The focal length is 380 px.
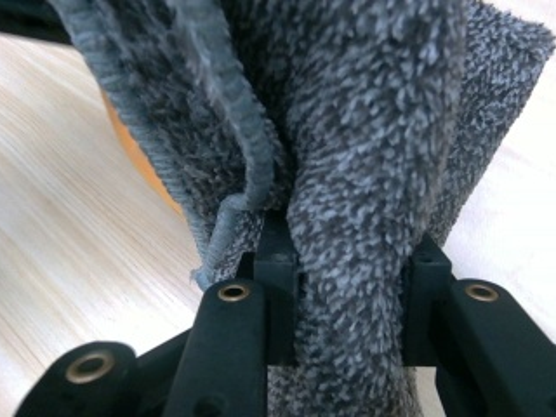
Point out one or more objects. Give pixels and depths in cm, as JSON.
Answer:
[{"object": "grey towel", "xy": [353, 131], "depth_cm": 6.8}]

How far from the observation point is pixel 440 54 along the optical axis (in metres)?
0.06

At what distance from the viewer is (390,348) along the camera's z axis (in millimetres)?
73

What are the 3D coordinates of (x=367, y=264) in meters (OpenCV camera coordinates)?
(0.017, 0.011, 0.071)

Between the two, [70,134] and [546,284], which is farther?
[70,134]

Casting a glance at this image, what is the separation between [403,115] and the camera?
0.06m

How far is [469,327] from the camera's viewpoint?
6.0cm

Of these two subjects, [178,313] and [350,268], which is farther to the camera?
[178,313]

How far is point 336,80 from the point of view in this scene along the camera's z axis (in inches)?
2.67

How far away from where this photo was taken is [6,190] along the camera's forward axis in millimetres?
223

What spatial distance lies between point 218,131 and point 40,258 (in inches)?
6.59

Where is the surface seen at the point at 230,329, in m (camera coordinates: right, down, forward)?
(-0.008, 0.020, 0.062)

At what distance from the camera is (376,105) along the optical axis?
6.5cm

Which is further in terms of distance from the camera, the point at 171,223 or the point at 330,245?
the point at 171,223

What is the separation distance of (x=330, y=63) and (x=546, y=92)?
17.6cm

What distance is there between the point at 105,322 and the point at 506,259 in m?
0.19

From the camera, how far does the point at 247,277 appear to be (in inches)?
3.36

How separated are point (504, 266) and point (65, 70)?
0.907 ft
